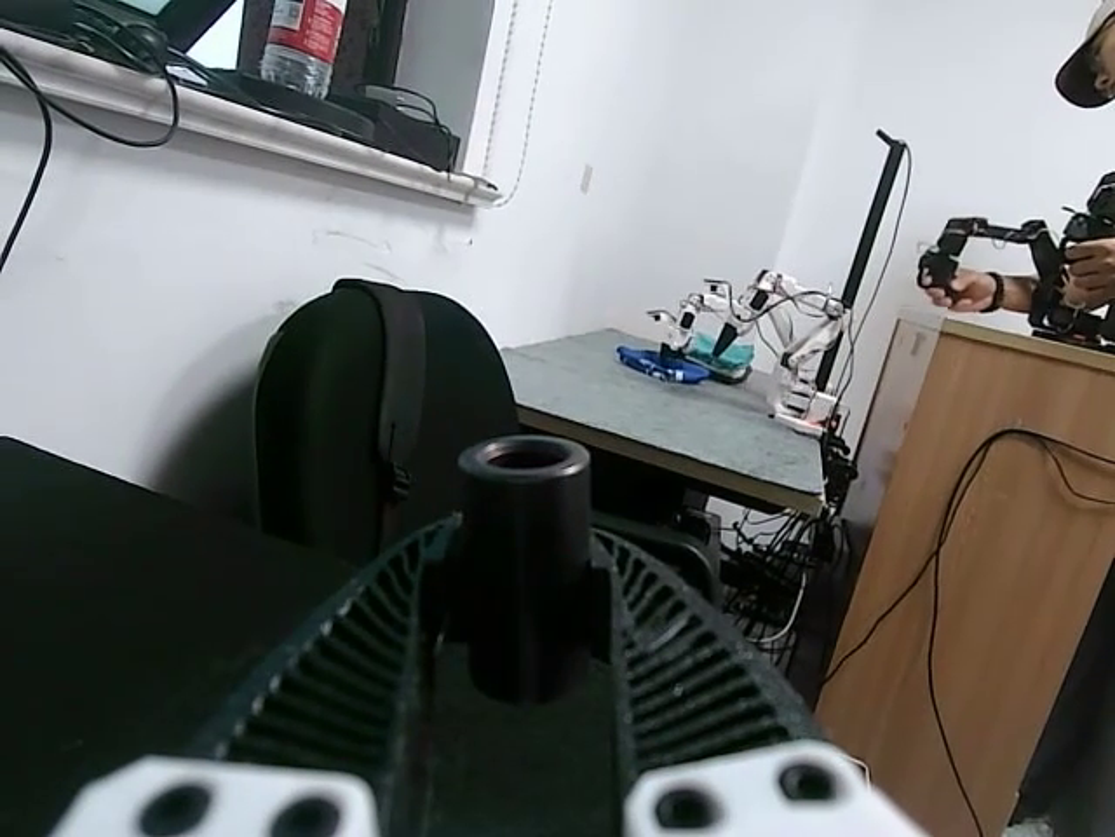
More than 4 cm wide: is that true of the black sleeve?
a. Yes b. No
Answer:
b. No
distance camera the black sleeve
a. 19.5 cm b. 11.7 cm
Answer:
b. 11.7 cm
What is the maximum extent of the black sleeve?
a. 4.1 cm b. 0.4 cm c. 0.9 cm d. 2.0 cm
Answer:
a. 4.1 cm
